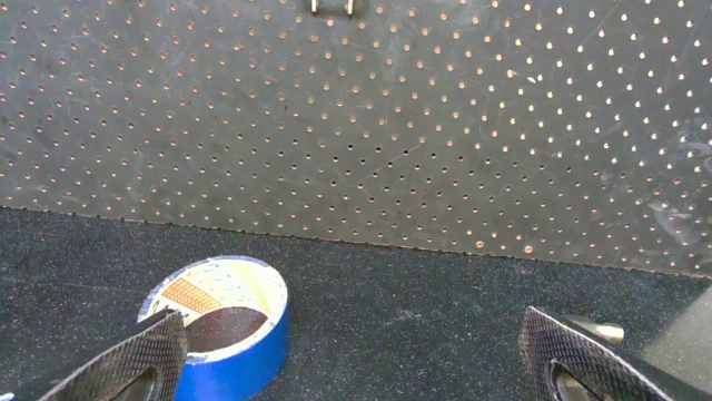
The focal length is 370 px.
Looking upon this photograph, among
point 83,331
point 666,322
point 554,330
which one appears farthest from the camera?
point 666,322

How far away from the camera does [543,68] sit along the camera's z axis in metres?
0.304

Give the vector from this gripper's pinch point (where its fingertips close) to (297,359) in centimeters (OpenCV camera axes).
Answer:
(-4.0, 7.9, 15.8)

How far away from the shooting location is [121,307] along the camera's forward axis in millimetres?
284

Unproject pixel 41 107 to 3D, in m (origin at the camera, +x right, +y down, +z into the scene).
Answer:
(-0.289, -0.090, 0.335)

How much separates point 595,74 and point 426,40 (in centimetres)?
14.6

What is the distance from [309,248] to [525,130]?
231 millimetres

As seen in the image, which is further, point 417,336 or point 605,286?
point 605,286

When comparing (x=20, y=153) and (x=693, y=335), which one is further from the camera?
(x=20, y=153)

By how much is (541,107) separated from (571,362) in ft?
0.958

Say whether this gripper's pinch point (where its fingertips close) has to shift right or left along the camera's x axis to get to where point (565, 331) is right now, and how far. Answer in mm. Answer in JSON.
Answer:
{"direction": "right", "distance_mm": 47}

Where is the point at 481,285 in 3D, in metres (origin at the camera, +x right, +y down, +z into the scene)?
(0.120, 0.077, 0.342)

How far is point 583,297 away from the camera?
34.0cm

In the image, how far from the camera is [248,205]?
14.51 inches

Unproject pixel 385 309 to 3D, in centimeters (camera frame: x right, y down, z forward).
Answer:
(2.6, 8.8, 30.7)

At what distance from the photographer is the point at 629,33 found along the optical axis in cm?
29.1

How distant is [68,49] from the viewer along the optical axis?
1.024 feet

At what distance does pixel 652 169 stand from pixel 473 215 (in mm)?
167

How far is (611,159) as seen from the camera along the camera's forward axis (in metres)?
0.333

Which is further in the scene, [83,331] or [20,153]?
[20,153]

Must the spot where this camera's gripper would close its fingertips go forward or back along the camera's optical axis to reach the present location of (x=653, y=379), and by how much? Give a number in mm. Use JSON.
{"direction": "back", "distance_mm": 38}

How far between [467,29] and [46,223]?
1.445 feet

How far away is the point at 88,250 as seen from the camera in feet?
1.105

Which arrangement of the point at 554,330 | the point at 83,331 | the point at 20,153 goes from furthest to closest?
the point at 20,153 > the point at 83,331 > the point at 554,330

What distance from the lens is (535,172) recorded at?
1.117 ft

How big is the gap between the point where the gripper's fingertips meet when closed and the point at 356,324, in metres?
0.201

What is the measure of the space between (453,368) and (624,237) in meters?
0.241
